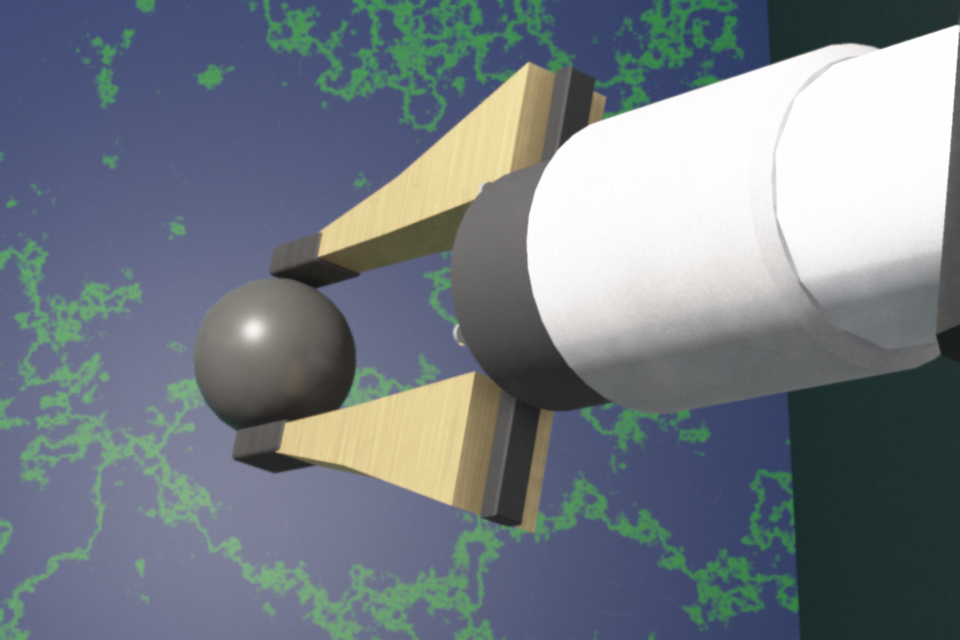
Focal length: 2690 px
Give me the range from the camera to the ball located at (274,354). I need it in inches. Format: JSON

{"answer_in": 27.1}

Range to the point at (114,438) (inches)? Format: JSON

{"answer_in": 70.9}

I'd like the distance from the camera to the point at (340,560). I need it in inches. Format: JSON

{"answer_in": 70.3}

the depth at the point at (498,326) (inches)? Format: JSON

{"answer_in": 23.1}

